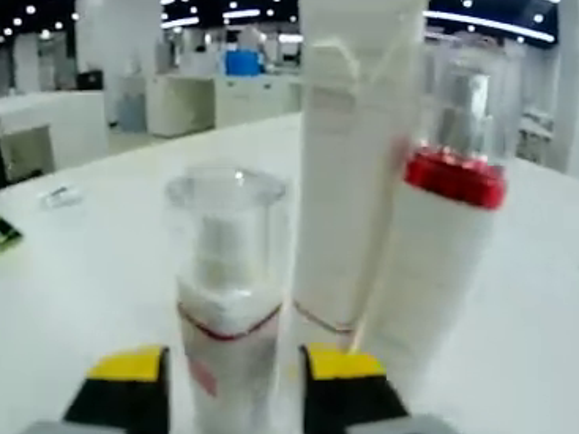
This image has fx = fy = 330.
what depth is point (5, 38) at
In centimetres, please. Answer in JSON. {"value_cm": 324.2}
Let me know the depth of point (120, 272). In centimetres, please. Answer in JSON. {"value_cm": 23.3}
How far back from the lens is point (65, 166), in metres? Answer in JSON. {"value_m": 1.575}
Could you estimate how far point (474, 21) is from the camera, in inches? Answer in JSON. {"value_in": 172.2}
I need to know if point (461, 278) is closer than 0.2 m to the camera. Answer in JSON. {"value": true}
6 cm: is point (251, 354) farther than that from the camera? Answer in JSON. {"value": true}
